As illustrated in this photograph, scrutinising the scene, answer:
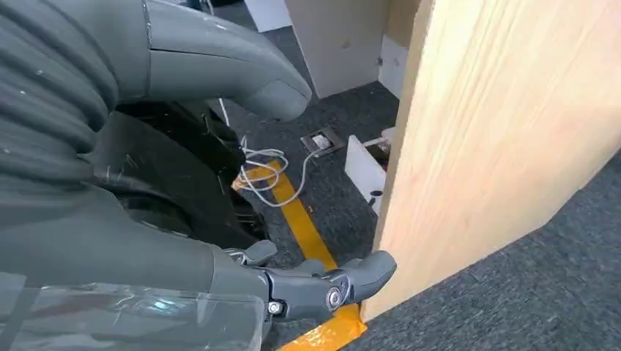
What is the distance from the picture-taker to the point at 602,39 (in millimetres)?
331

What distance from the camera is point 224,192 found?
0.367 m

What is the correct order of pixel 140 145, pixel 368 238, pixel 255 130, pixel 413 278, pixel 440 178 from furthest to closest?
pixel 255 130
pixel 368 238
pixel 413 278
pixel 440 178
pixel 140 145

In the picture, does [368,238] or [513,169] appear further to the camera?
[368,238]

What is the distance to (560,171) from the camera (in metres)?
0.594

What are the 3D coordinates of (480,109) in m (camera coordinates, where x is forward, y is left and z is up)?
(0.316, -0.170, 0.069)

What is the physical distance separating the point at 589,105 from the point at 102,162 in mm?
585

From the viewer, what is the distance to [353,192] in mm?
970

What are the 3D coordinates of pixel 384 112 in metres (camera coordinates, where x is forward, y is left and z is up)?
(1.254, -0.290, 0.257)

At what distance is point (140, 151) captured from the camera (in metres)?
0.268

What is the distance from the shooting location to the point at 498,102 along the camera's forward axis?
0.321 meters

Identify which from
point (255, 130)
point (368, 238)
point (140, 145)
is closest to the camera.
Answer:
point (140, 145)

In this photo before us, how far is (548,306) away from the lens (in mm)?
744

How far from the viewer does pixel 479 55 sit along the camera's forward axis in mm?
257

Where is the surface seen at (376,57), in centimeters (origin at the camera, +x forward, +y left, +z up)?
(130.5, -26.9, 49.8)

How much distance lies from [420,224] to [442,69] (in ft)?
0.874

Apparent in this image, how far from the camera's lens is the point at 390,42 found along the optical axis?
1244 mm

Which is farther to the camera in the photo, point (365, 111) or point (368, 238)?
point (365, 111)

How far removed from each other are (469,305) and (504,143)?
0.505 m

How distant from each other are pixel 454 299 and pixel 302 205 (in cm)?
46.3

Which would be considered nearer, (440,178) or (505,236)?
(440,178)

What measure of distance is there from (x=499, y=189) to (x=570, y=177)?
276mm

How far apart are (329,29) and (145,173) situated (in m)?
1.036
